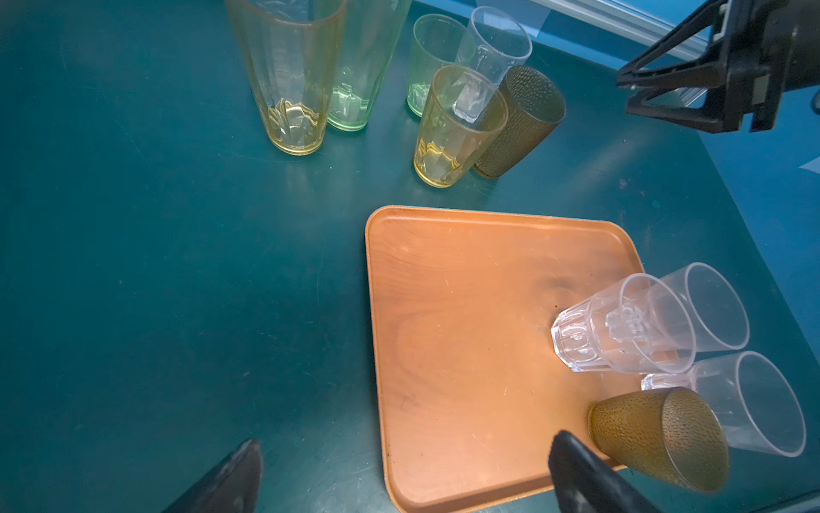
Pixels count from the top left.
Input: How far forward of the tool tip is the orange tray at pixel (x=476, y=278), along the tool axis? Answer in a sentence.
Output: The axial distance from the jaws to the orange tray is 22.1 centimeters.
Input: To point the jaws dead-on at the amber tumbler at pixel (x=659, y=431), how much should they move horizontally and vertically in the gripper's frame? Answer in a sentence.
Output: To center the amber tumbler at pixel (x=659, y=431) on the tool axis, the gripper moves 20.4 centimeters to the right and 11.2 centimeters down.
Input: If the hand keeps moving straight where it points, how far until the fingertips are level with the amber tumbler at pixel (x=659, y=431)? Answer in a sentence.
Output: For the fingertips to be even with the amber tumbler at pixel (x=659, y=431), the arm must advance 9.0 centimeters.
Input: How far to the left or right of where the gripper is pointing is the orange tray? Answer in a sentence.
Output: The lateral offset of the orange tray from the gripper fingertips is 8.3 centimeters to the right.
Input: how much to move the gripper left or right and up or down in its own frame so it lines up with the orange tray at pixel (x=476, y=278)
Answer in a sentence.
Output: The alignment correction needed for the orange tray at pixel (x=476, y=278) in the tool frame is 8.3 centimeters to the right and 5.1 centimeters down.
